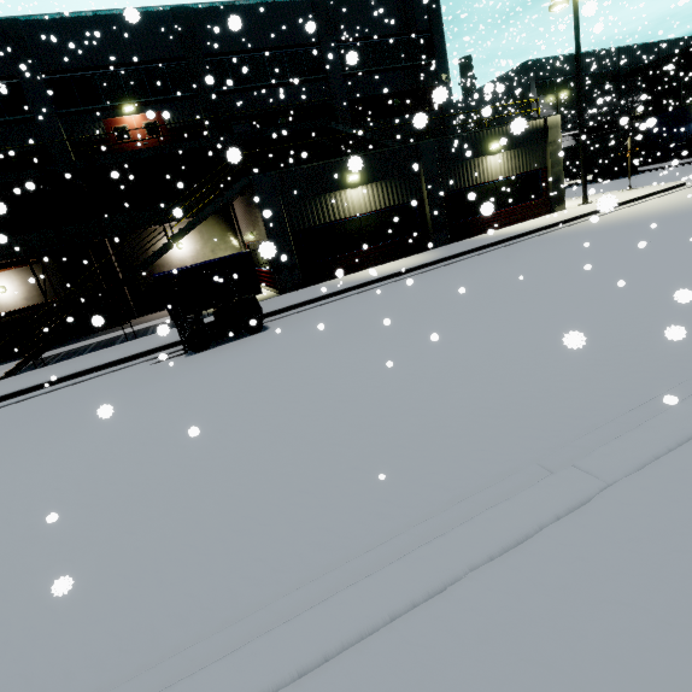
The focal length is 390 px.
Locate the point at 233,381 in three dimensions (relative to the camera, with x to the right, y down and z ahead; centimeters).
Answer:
(-248, 77, 836)

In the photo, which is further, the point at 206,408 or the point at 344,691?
the point at 206,408

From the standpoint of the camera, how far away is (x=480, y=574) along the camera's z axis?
2.73 metres

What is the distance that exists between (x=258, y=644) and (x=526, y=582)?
180 centimetres

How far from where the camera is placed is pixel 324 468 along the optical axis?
4677 millimetres

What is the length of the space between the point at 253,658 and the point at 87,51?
26471 mm

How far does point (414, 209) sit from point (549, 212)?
8723mm

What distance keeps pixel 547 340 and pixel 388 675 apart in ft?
19.1

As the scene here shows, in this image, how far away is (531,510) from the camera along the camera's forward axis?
3.09 m

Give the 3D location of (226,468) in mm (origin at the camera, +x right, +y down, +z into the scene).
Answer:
(-1619, 1638, 5160)

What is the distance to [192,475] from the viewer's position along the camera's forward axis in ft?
17.0

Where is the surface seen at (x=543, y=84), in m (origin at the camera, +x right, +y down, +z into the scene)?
(24.77, -32.97, 48.91)

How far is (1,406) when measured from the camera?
1069 cm

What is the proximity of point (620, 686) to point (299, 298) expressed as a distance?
13.6 meters

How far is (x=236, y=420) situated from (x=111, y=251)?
19.3 meters

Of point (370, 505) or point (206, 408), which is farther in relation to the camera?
point (206, 408)

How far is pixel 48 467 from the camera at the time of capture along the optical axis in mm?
6406

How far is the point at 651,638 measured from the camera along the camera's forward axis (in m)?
2.18

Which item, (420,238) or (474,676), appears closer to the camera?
(474,676)

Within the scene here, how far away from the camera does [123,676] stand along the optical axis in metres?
2.83

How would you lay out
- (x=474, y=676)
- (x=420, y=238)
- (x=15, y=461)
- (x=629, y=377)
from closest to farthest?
(x=474, y=676), (x=629, y=377), (x=15, y=461), (x=420, y=238)

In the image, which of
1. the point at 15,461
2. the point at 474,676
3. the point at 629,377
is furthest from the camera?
the point at 15,461

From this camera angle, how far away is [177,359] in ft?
36.9
